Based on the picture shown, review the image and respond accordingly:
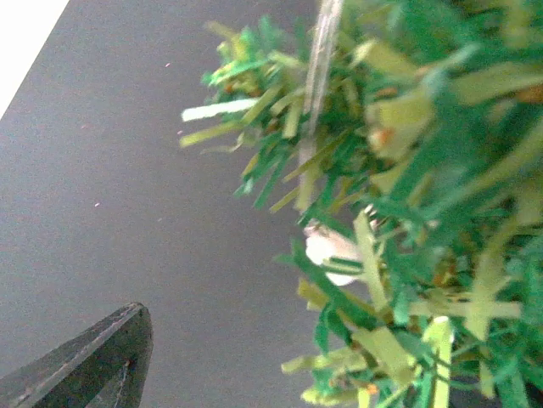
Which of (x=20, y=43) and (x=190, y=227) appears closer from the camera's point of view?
(x=190, y=227)

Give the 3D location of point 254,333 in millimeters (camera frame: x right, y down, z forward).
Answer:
(-14, 98, 257)

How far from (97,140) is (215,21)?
174mm

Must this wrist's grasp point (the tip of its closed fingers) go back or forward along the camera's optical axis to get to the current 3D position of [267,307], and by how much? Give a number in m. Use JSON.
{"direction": "forward", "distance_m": 0.164}

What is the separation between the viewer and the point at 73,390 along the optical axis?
0.059 metres

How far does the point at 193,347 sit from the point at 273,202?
0.133m

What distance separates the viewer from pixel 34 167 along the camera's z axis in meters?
0.352

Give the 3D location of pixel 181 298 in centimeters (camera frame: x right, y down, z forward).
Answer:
(-7.7, 7.7, 27.8)

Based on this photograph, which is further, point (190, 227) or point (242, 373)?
point (190, 227)

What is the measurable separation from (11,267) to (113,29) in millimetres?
277

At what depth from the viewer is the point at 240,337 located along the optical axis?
25.9 centimetres

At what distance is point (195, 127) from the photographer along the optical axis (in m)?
0.316

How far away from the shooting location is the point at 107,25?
37.9 centimetres

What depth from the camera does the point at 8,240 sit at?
336mm

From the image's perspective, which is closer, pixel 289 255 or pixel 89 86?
pixel 289 255

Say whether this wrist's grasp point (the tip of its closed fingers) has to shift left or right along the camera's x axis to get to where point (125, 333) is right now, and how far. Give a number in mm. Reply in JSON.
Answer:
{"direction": "left", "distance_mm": 35}

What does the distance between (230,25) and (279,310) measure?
0.922 ft

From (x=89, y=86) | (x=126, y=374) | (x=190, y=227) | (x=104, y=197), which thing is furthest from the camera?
(x=89, y=86)

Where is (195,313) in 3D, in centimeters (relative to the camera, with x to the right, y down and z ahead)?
(-6.4, 8.7, 27.2)

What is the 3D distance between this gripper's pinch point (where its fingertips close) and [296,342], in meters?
0.169

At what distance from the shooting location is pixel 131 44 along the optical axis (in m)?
0.363

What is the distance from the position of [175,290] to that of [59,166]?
0.625 ft

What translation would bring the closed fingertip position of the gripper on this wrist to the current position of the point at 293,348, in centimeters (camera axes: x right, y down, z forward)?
(1.4, 7.3, 15.3)

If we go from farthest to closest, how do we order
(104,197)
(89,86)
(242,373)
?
(89,86), (104,197), (242,373)

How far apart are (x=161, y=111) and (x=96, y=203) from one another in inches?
4.34

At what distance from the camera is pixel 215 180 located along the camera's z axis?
29.8 centimetres

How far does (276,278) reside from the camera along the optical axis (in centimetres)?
26.4
